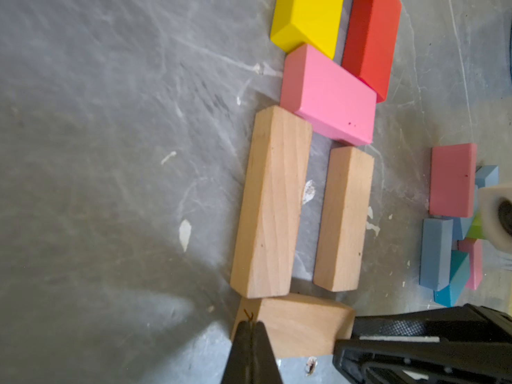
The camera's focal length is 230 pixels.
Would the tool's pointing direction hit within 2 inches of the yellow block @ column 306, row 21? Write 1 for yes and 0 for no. 0
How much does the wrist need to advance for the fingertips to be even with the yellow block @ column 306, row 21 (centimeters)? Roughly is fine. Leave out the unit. 6
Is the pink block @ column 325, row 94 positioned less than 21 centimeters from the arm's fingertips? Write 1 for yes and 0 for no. 1
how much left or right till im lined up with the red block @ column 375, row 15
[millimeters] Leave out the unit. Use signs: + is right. +73
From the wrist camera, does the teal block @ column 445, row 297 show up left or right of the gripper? right
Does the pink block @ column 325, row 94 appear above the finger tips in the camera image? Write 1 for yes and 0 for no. 1
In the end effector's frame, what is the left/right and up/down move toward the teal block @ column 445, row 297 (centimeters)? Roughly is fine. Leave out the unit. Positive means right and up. +20, -10
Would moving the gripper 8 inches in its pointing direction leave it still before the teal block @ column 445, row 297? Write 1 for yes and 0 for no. 0
